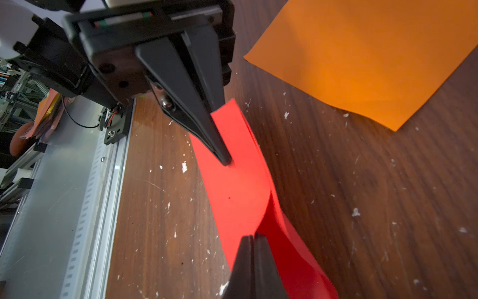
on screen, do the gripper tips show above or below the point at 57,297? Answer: above
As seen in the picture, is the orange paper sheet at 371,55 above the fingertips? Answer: yes
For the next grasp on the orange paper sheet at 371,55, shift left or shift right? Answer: right
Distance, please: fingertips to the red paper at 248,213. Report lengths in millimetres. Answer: 16
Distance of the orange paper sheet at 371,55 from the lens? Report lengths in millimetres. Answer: 148
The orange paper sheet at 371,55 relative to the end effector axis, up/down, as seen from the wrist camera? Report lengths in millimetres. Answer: up: 92
